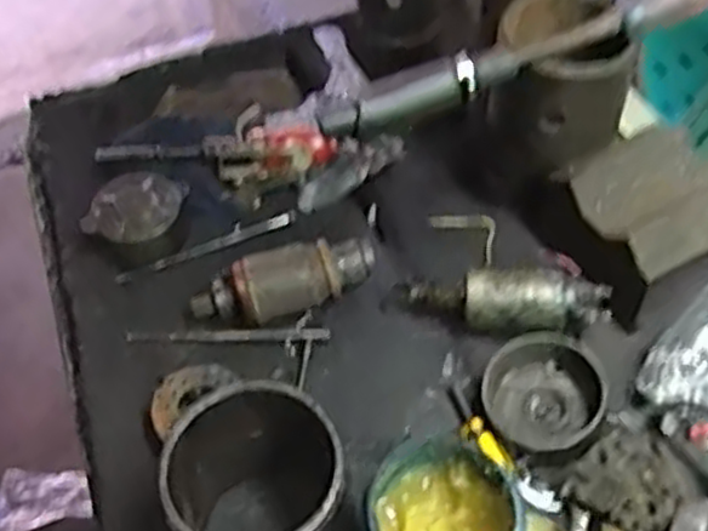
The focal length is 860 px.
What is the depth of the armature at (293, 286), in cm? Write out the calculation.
Edges: (190, 311), (374, 248)
Actual span ≈ 15.8 cm
Span in pixels = √((374 − 190)² + (311 − 248)²) = 194 px
Depth = focal length × actual span ÷ span in pixels = 860 × 15.8 ÷ 194 = 70.0 cm
